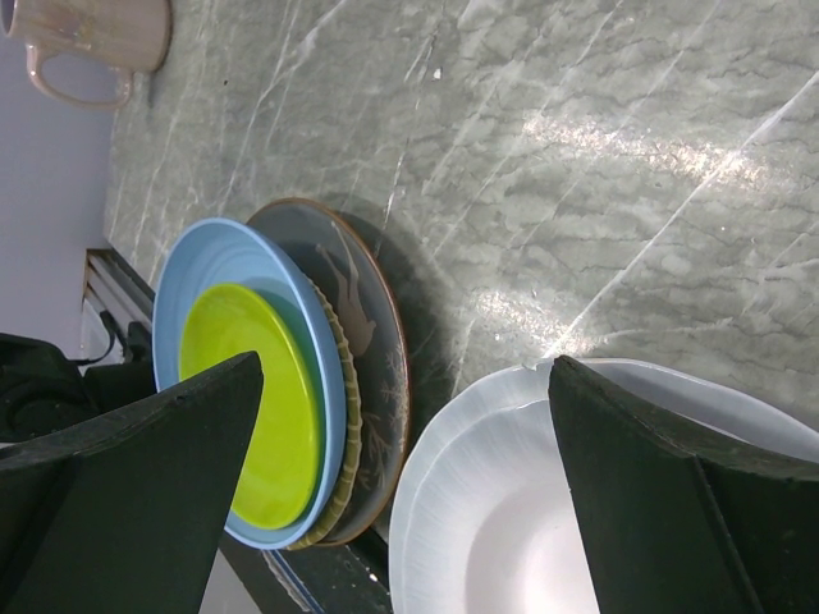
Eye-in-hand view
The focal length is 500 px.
Hit the blue plate near (218,250) sideways toward the nearest side edge of the frame. Which way is that, right or left?
Answer:
Left
If the wrist turned the camera away from the blue plate near (218,250), would it be turning left or right?
Answer:
Right
